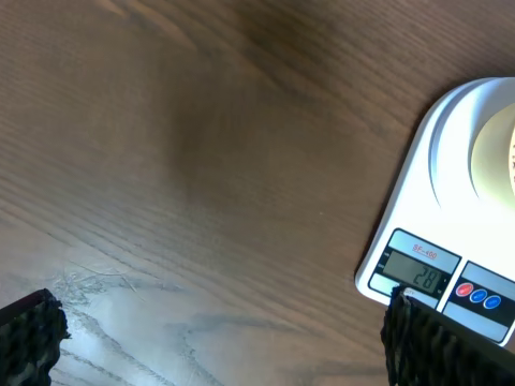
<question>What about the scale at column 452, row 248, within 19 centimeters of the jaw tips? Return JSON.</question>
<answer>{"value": false}</answer>
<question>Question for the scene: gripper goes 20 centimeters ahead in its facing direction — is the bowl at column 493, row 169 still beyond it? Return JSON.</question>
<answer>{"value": false}</answer>
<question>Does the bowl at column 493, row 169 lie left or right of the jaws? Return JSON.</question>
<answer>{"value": "right"}</answer>
